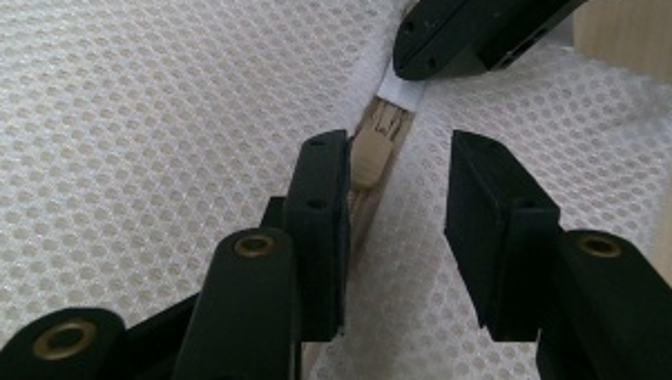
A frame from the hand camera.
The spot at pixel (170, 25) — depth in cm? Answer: 13.6
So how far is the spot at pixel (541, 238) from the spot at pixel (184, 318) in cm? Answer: 5.3
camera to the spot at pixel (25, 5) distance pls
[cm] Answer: 13.5
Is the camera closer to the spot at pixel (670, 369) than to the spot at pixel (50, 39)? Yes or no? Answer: Yes.
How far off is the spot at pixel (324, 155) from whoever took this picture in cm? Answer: 8.9
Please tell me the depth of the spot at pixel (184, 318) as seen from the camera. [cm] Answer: 7.1
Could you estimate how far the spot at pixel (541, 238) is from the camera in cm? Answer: 6.9
